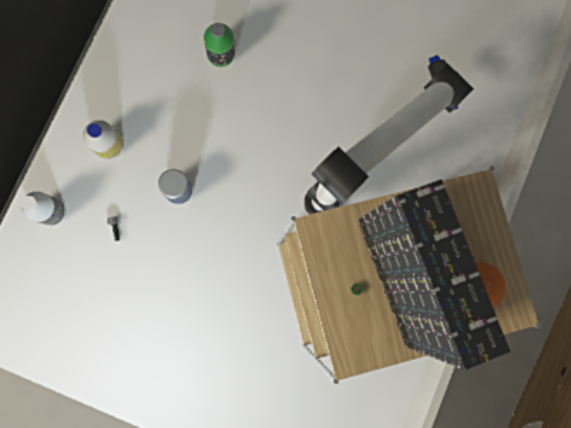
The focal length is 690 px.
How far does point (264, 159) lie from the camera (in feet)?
5.433

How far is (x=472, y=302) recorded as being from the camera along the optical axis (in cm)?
73.6

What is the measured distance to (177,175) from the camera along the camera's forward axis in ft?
4.984

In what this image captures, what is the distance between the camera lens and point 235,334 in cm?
161.0

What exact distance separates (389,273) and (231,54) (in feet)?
2.858

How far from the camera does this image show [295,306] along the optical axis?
1.616 meters

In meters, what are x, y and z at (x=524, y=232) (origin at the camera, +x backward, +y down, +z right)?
(-2.409, 0.065, 0.839)

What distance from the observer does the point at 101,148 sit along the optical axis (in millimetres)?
1523

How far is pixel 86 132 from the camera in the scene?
151.2cm

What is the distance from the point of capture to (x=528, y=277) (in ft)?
7.849

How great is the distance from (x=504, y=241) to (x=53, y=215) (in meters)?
0.975

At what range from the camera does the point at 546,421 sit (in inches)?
83.21

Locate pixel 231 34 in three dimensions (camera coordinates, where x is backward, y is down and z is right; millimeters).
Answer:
(-1559, -408, -123)

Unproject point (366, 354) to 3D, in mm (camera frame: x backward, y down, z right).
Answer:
(-1005, 204, 118)

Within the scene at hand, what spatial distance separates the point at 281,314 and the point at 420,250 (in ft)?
3.002
